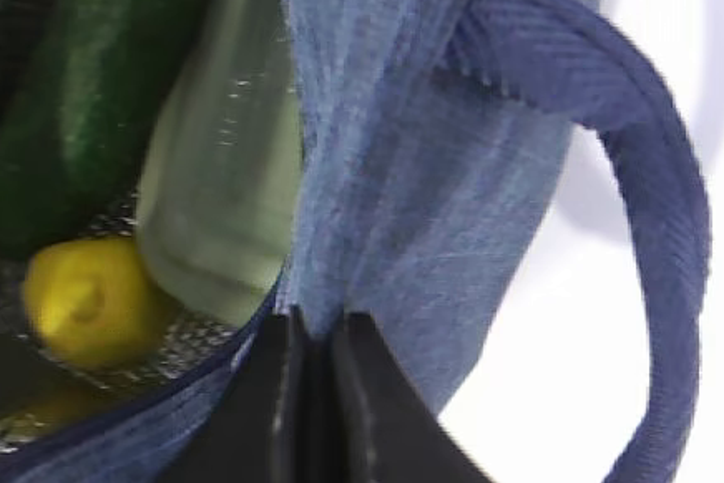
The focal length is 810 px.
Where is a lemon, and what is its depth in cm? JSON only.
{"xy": [88, 302], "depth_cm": 21.5}
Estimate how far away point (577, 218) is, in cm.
26.3
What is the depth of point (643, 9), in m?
0.271
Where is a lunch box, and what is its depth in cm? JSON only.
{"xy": [221, 161], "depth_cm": 21.0}
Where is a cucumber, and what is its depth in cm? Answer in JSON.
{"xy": [110, 29], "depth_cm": 19.6}
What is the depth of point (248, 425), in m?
0.086
